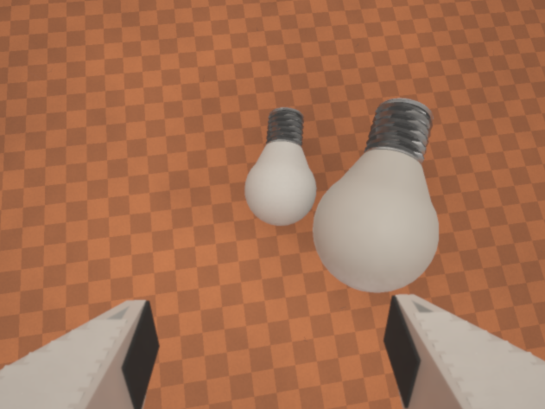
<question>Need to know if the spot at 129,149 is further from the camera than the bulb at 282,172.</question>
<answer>Yep.</answer>
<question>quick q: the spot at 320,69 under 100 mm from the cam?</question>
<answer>Nope.</answer>
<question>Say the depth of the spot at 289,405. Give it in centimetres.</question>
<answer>I'd estimate 16.4 cm.</answer>
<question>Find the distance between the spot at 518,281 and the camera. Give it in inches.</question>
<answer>It's about 7.2 in away.</answer>
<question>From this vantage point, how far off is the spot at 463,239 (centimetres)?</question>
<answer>The spot at 463,239 sits about 18.6 cm away.</answer>
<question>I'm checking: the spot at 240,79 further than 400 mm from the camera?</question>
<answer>Nope.</answer>
